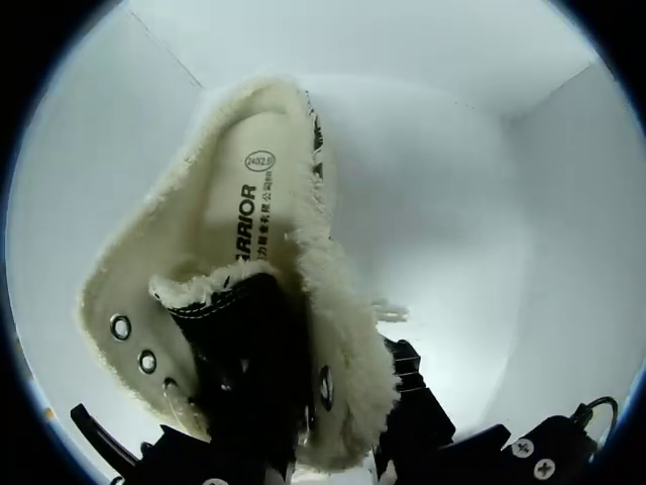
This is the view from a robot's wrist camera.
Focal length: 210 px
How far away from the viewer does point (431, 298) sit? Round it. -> 5 inches
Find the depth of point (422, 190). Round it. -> 5 inches
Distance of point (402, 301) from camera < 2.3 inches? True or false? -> false
